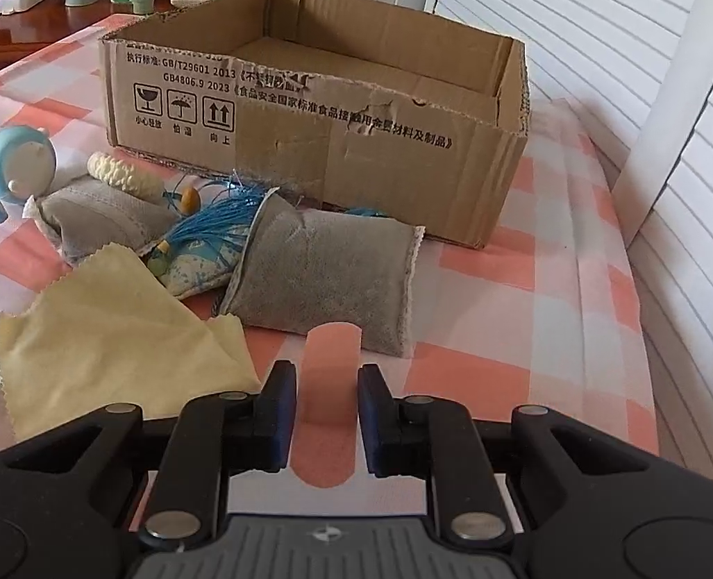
(1) Does the pink adhesive bandage at (328,405) fall at a range of less than 5 centimeters from the camera?
A. No
B. Yes
Solution: A
(2) i need the depth for the blue tasselled sachet at (206,245)
A. 16.5 centimeters
B. 23.4 centimeters
Solution: B
(3) 9 centimeters — is the yellow cloth at (116,335) closer than that to the camera?
A. Yes
B. No
Solution: B
(4) What depth would a depth sensor at the camera report for the blue round toy at (19,162)?
A. 40.8 centimeters
B. 7.5 centimeters
C. 23.2 centimeters
D. 13.2 centimeters
Solution: C
